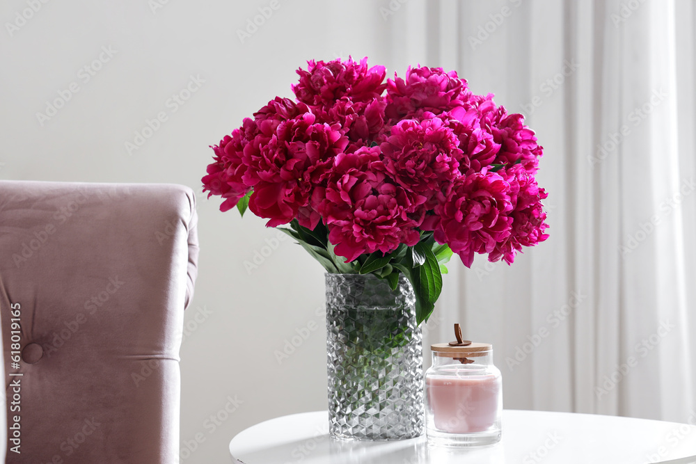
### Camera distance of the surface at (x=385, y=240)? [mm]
1036 millimetres.

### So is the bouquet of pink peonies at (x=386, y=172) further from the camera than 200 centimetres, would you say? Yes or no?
No.

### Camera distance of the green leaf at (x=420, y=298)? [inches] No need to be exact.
43 inches.

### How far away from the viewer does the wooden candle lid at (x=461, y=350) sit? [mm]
1122 millimetres.

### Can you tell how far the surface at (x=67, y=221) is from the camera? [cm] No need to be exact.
124 centimetres.

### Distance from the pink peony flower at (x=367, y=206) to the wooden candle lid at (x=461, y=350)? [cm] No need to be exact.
23 centimetres.

